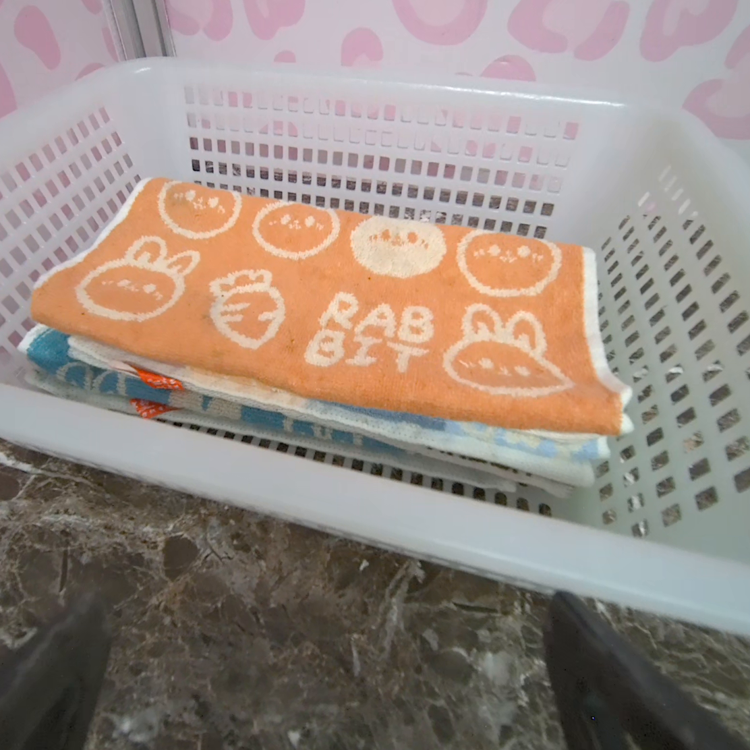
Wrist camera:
From the tips of the fingers, how far forward along the approach axis is the orange towel at (322,305)? [millimeters]
=> 148 mm
What forward distance along the approach axis separates the fingertips from the towels at (307,388)? [millimeters]
=> 98 mm
Q: in the gripper frame, how should the end effector translate to align with the orange towel at (322,305)? [millimeters]
=> right: 3 mm; up: 10 mm
Where's the blue-and-cream towel at (69,367) relative to the claw, left or right?
=> left
At what distance from the camera does the blue-and-cream towel at (69,367) appear? [millimeters]
=> 221 mm
